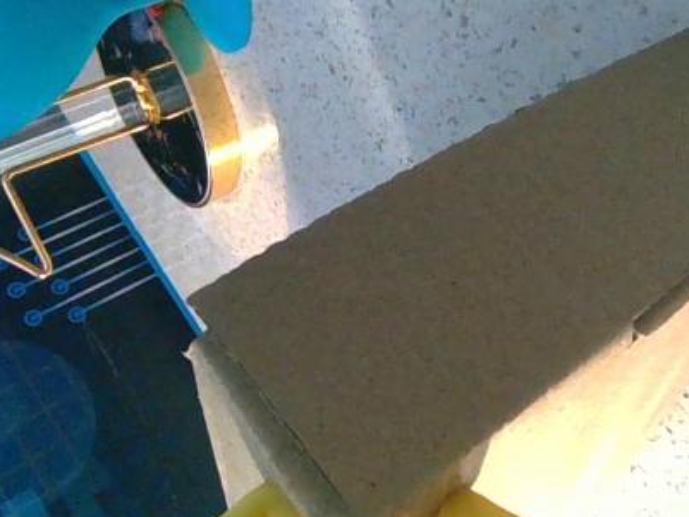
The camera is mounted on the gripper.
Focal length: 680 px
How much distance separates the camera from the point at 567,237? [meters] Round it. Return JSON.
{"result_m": 0.10}

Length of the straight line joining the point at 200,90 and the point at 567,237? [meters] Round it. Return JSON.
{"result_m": 0.31}

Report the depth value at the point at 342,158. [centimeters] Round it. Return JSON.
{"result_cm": 32}

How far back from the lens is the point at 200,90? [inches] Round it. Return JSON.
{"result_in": 15}

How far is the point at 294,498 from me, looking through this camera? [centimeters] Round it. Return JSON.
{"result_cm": 8}

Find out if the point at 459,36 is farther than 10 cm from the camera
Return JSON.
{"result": true}

